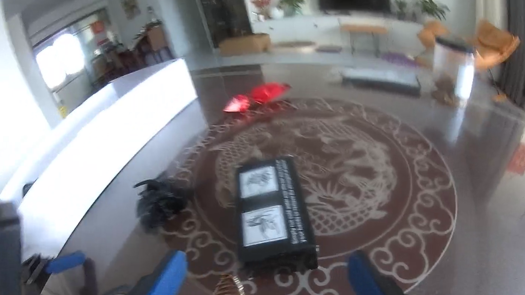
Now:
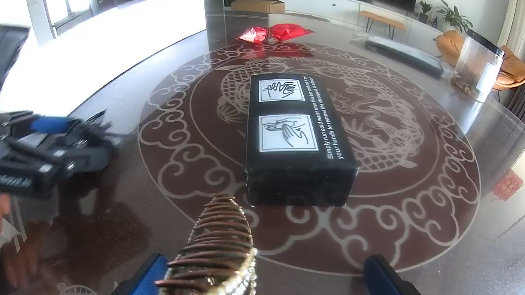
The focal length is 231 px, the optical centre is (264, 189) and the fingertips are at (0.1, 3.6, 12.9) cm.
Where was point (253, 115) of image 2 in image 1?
[239, 212]
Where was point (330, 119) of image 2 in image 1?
[297, 204]
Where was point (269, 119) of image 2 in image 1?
[249, 215]
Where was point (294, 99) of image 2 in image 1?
[269, 190]
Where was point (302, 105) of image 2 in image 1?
[274, 196]
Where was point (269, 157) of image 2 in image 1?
[252, 250]
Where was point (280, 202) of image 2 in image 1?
[270, 273]
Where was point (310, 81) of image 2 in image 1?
[283, 164]
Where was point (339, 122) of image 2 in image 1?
[303, 206]
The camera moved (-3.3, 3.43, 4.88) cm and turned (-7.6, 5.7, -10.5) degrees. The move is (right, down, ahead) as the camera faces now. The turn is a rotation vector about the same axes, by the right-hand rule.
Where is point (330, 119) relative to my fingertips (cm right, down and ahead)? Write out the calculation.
Match in image 1: (297, 204)
Lens distortion: too large to triangulate
Depth by eye ≈ 13.4 cm
Right of the camera ≈ 4.1 cm
Down from the camera ≈ -4.3 cm
Offset = (right, down, depth) − fingertips = (4.1, -4.3, 13.4) − (0.1, 3.6, 12.9) = (4.0, -7.9, 0.5) cm
Is that point where the fingertips would close? no
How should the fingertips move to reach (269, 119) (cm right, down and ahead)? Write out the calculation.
Match in image 1: (249, 215)
Lens distortion: small
Corrected for the turn = (249, 215) rotated by (7.6, -5.7, 10.5) degrees = (224, 179)
Shift in y = 179 − 119 = 60 px
Pixels from centre = 179 − 189 = -10 px
Depth = (focal length × move down − pixels from centre × move ahead) / shift = (231 × 3.43 − (-10) × 4.88) / 60 = (792.33 − (-48.8)) / 60 = 841.13 / 60 = 14.0 cm
Right of the camera ≈ 0.3 cm
Down from the camera ≈ -4.4 cm
Offset = (right, down, depth) − fingertips = (0.3, -4.4, 14.0) − (0.1, 3.6, 12.9) = (0.2, -8.0, 1.1) cm
Is that point where the fingertips would close? no
